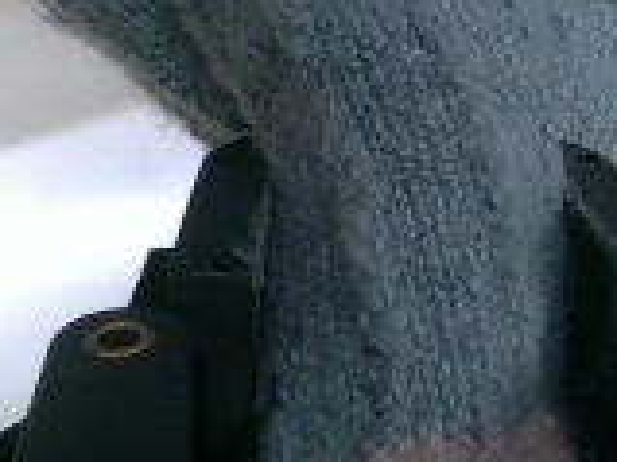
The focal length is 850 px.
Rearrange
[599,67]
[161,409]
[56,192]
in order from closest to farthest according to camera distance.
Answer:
[161,409]
[599,67]
[56,192]

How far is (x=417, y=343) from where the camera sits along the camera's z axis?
83 mm

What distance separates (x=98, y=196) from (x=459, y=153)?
192 mm

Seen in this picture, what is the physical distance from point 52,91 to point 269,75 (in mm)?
194

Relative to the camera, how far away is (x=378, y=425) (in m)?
0.081

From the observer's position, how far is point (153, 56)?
100mm

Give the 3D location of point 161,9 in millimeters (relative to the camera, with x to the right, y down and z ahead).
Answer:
(-18, -27, 99)

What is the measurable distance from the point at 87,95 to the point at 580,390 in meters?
0.217

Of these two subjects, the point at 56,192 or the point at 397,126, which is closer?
the point at 397,126

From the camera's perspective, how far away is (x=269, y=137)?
0.093 metres

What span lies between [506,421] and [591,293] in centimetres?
1.5

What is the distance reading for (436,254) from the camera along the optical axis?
8.4 cm

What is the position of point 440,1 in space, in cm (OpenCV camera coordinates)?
(1.4, -2.5, 8.9)

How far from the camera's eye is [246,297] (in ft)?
0.256

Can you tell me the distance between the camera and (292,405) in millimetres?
83

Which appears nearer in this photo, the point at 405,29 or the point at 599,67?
the point at 405,29

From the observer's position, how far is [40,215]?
0.840 feet
